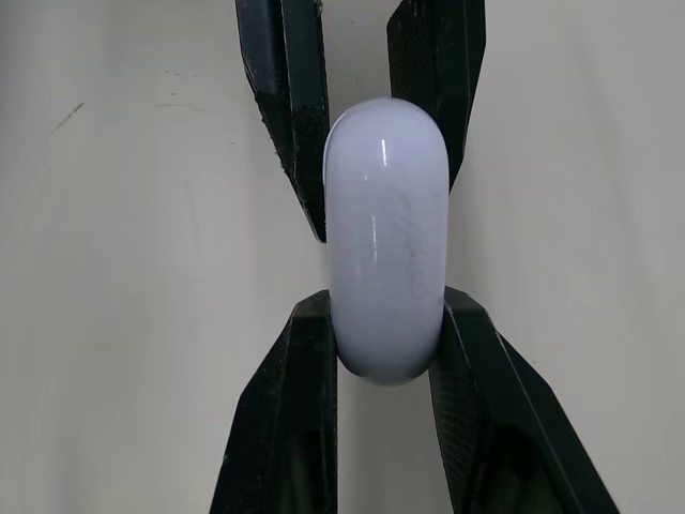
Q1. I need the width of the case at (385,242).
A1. It's about 0.021 metres across.

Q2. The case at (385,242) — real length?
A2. 0.051 metres end to end.

